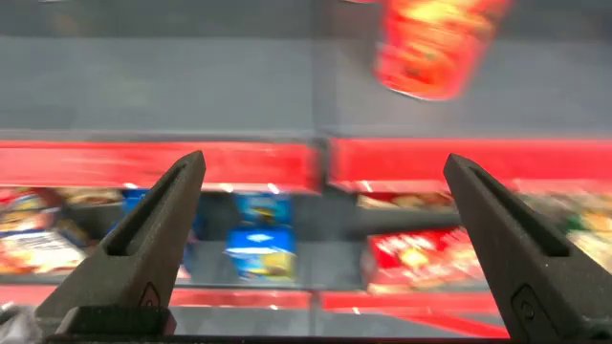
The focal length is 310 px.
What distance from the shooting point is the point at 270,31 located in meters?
0.331

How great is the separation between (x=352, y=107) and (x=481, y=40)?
0.164 meters

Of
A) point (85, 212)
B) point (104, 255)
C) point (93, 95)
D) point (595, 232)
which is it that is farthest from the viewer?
point (85, 212)

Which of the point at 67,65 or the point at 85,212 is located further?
the point at 85,212

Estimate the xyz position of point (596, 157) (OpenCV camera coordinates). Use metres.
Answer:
(0.222, -0.011, 0.236)

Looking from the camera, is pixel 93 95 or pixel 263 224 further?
pixel 263 224

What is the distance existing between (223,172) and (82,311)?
0.197 m

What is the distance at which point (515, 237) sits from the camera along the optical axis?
83 mm

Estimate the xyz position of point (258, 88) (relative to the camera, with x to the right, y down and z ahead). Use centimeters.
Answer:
(-4.1, -7.4, 27.7)

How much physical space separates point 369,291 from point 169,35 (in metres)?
0.488

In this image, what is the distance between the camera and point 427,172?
248 millimetres

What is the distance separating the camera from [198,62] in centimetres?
30.3

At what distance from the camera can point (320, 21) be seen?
338 mm

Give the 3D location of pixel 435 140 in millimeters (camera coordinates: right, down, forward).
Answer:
(99, -23, 236)

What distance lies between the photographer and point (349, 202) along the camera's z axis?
0.661 metres

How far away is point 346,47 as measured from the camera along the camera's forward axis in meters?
0.308

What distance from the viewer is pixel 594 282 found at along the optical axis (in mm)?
70

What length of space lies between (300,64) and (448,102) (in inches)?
5.32

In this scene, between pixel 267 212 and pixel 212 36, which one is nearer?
pixel 212 36

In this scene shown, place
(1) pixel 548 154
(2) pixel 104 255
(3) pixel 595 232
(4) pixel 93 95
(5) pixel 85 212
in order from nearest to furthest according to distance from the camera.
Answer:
(2) pixel 104 255
(1) pixel 548 154
(4) pixel 93 95
(3) pixel 595 232
(5) pixel 85 212

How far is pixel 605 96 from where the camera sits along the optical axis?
0.258 m

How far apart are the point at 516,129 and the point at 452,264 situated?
1.000ft

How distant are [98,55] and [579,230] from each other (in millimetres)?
681
